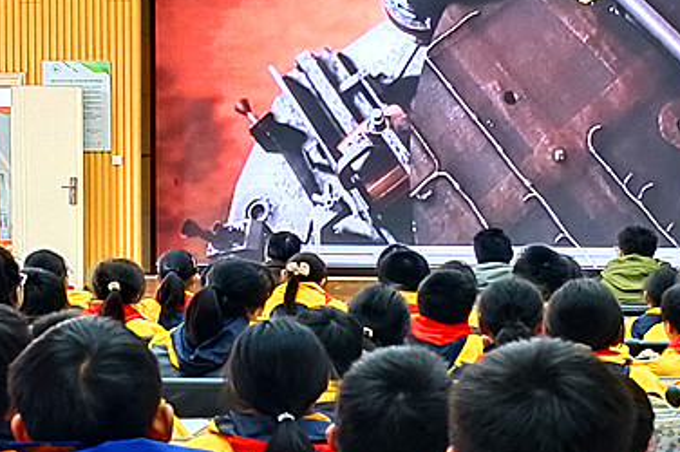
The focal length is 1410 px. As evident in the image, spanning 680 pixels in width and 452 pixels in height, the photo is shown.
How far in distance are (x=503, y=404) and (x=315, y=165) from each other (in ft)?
31.7

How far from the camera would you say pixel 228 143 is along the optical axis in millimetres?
11530

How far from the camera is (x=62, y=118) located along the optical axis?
11.4 meters

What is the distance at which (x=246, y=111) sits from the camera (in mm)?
11485

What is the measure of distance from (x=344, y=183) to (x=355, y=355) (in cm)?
702

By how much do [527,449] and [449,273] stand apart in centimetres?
364

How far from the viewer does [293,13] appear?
11414 mm

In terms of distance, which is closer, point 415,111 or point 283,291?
point 283,291

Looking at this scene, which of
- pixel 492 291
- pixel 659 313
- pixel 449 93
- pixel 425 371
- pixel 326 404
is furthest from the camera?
pixel 449 93

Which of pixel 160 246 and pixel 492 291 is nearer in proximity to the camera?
pixel 492 291

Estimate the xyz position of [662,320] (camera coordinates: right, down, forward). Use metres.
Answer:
(1.36, 0.40, 5.94)

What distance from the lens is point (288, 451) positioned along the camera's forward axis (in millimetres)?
3370

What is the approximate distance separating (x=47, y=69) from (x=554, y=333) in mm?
7477

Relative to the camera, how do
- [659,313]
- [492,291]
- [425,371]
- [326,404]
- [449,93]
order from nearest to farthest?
[425,371]
[326,404]
[492,291]
[659,313]
[449,93]

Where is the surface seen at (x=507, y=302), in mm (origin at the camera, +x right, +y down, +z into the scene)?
(624, 286, 5266)

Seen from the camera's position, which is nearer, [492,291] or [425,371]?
[425,371]

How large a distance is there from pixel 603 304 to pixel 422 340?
30.7 inches

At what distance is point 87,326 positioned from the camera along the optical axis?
2394 mm

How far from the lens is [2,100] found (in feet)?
38.8

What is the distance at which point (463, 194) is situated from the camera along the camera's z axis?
37.2 ft

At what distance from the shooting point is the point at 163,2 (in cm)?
1150

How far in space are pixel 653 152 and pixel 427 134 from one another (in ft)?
5.92

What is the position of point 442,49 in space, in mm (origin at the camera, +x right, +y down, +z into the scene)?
(817, -1410, 11234)
